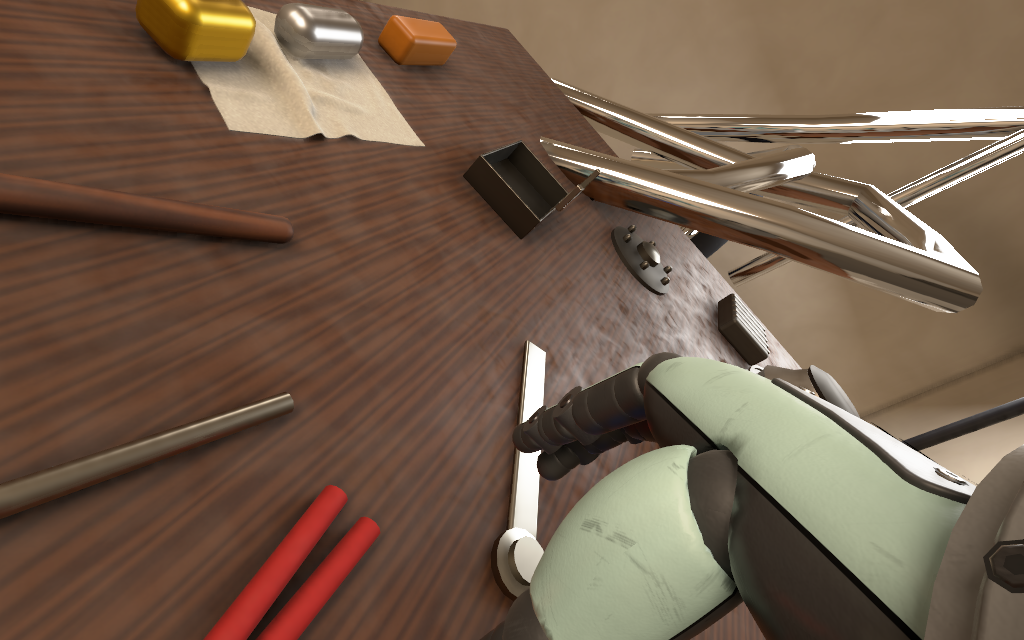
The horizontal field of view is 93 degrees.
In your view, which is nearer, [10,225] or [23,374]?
[23,374]

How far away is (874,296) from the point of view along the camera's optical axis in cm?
256.4

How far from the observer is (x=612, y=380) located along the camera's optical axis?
0.132 m

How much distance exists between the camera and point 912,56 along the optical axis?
210.7cm

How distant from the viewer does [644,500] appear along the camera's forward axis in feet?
0.238

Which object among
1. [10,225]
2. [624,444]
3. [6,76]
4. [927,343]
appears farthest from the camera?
[927,343]

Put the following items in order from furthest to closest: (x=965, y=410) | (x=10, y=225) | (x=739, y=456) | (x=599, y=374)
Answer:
(x=965, y=410)
(x=599, y=374)
(x=10, y=225)
(x=739, y=456)

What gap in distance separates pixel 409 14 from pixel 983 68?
8.181ft

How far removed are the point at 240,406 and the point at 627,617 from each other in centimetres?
31.2

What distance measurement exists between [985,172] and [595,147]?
2093 millimetres

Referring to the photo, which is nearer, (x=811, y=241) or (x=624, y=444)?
(x=624, y=444)

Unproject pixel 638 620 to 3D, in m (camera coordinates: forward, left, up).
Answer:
(0.070, -0.018, -0.043)

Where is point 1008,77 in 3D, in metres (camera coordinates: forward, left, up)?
(2.033, -2.081, 1.017)

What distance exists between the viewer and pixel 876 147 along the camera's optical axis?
2288 mm

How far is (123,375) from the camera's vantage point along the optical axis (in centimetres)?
29.3

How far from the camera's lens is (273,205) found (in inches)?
17.59

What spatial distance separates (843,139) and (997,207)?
4.068 ft

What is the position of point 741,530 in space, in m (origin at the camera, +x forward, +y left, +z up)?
(0.063, -0.030, -0.027)

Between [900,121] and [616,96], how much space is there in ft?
4.415

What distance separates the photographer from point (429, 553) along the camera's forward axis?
1.187 ft

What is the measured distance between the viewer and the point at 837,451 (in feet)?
0.204

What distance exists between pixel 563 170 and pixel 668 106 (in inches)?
71.23

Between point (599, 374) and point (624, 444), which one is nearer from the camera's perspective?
point (624, 444)
